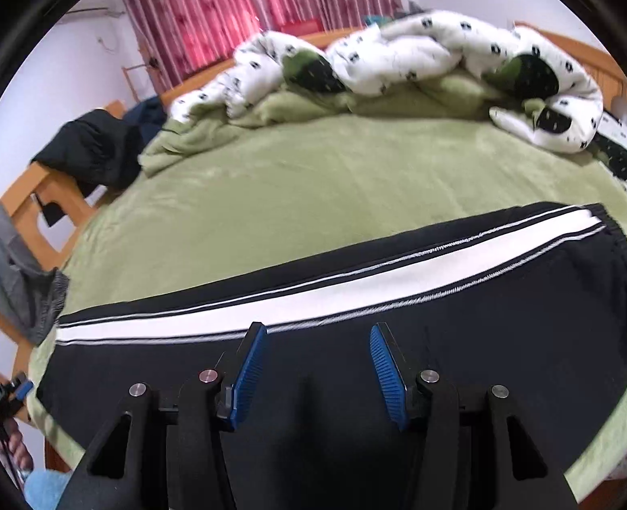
Question: Estimate how far from the lens the point at (204, 392) is. Use cm.
Answer: 6.5 cm

Question: In terms of depth, which comes first from the camera: the point at (422, 212) or the green bed sheet at (314, 192)?
Answer: The point at (422, 212)

Question: Does the point at (321, 88) sit beyond the 80 cm mark from the camera?
Answer: No

Question: Of the point at (408, 198) and the point at (123, 195), which has the smaller depth?
Answer: The point at (408, 198)

Question: Which object lies further away from the lens, the point at (367, 405) or the point at (163, 166)?
Answer: The point at (163, 166)

Question: how far is it the point at (367, 405) to the green bed sheet at (314, 192)
Use cm.
Answer: 29.6 cm

